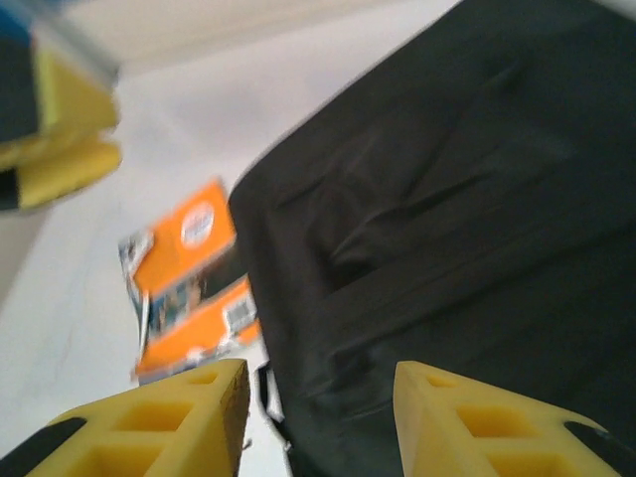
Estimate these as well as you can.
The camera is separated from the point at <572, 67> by 251 mm.
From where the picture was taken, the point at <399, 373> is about 89 mm away.
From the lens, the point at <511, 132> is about 238 mm away.
